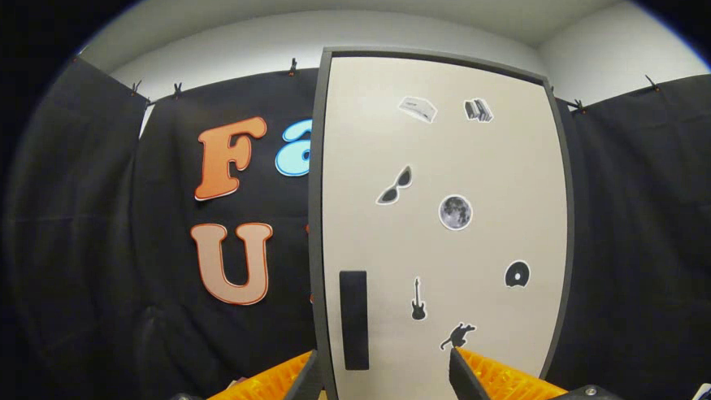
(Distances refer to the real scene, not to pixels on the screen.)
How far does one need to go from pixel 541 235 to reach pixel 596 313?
0.922m

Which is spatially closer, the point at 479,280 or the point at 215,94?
the point at 479,280

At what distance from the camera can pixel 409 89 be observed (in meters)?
0.346

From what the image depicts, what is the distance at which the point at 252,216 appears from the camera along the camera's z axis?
82.8cm

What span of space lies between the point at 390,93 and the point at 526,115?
0.215 m

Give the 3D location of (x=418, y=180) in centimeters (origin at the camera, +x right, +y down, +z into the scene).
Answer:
(7.7, -3.0, 32.4)

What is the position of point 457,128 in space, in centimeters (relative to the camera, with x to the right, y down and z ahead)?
(13.4, -11.6, 33.5)

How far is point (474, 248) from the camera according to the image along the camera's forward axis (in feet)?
1.010

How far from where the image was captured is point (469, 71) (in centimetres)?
35.2

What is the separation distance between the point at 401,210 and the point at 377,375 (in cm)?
25.8

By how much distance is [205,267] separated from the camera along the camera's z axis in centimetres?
79.4

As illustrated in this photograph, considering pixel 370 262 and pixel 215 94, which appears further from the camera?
pixel 215 94

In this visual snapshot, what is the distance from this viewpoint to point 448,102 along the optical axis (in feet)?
1.123

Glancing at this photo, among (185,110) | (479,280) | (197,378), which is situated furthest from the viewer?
(185,110)

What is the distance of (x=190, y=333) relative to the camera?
739 millimetres

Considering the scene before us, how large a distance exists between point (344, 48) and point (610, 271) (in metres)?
1.229

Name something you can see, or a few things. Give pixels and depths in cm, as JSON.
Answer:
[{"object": "dark vertical handle", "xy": [353, 319], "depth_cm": 28.8}, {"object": "tall shoe cabinet", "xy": [444, 250], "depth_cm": 30.9}]

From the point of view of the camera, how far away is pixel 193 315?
2.488ft
